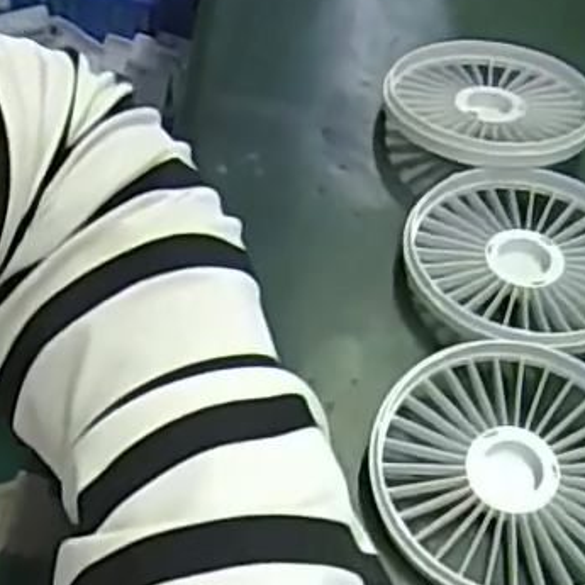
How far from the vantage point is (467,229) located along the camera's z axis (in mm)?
374

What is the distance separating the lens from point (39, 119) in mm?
266

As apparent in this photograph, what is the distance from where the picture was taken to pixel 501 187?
1.279ft

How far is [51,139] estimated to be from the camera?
10.61 inches

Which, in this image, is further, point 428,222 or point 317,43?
point 317,43

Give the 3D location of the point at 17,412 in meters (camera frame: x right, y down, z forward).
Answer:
(-0.073, 0.032, 0.258)

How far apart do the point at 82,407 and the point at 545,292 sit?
7.47 inches

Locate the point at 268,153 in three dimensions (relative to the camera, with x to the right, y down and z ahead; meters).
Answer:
(-0.009, -0.056, 0.394)

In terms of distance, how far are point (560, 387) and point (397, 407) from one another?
5.7cm

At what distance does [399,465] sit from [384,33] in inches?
9.03

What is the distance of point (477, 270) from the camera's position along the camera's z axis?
0.359 metres

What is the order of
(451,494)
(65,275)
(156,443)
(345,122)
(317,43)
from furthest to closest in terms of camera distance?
(317,43), (345,122), (451,494), (65,275), (156,443)

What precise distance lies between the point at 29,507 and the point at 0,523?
0.034 m

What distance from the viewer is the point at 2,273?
25.9 cm

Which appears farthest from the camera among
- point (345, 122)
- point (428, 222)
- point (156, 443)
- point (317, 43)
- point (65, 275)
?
point (317, 43)

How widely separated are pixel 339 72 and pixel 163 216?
205 mm

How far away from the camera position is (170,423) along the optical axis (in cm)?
22.6

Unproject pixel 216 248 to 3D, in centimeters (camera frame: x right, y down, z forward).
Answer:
(-2.1, -1.2, 26.5)

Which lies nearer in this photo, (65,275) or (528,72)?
(65,275)

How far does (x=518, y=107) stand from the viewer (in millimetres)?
414

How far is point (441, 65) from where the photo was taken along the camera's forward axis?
17.24 inches

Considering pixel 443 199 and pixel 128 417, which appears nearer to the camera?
pixel 128 417

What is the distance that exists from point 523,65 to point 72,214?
0.256m
